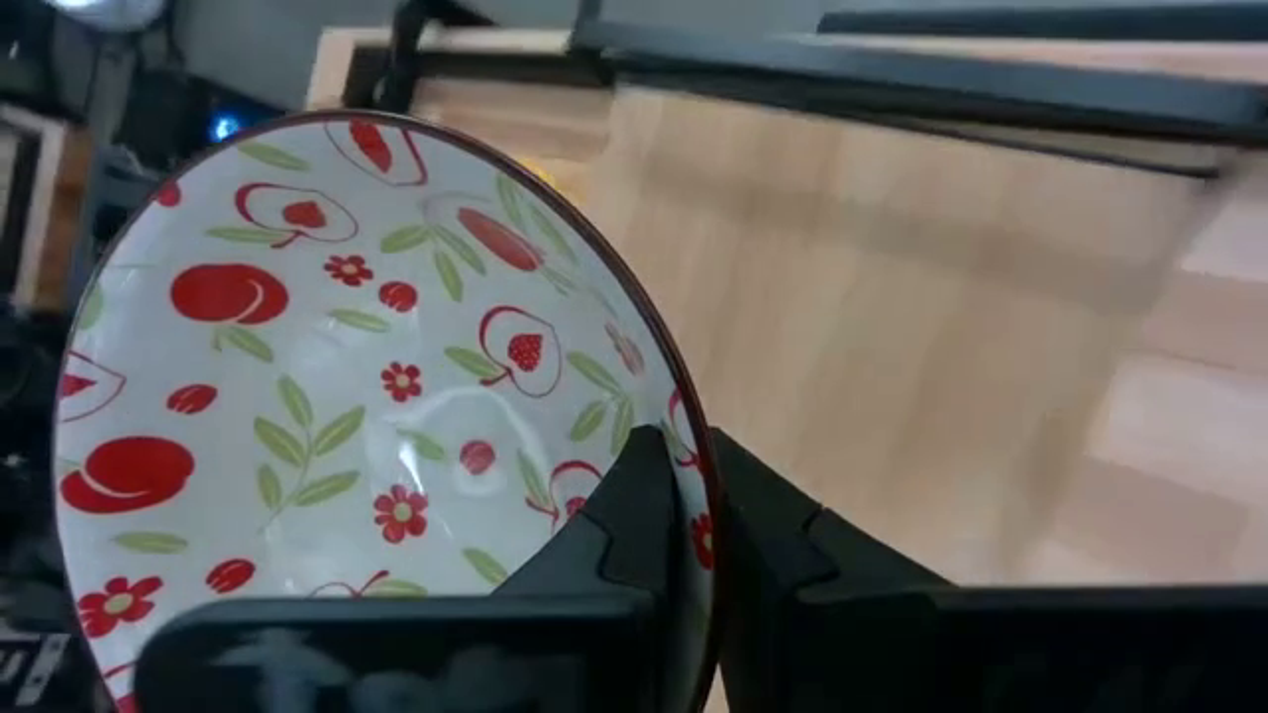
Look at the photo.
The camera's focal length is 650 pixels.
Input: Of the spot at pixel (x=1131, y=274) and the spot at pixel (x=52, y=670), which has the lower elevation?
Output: the spot at pixel (x=1131, y=274)
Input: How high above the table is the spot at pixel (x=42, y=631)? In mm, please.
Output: approximately 96 mm
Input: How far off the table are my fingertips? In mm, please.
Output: approximately 112 mm
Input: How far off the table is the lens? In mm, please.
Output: approximately 209 mm
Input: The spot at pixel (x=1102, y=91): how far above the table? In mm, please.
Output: approximately 33 mm
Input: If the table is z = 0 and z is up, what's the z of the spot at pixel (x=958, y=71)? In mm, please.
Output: approximately 33 mm
